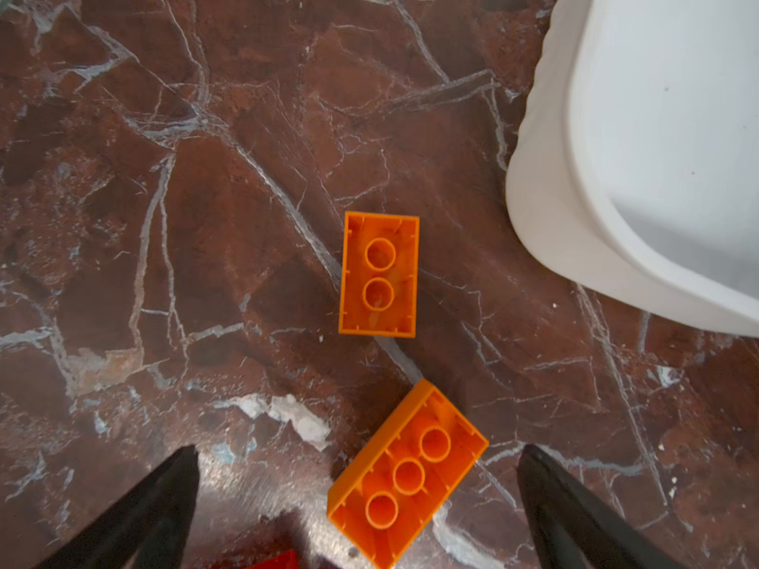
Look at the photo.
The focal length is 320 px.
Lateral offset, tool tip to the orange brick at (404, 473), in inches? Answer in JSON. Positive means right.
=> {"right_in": 0.8}
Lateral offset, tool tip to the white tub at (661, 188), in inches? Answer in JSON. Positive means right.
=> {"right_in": 6.3}
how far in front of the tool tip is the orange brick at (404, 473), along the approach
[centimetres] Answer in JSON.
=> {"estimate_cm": 2.5}
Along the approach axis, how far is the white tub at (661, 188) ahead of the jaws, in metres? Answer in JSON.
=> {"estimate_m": 0.105}
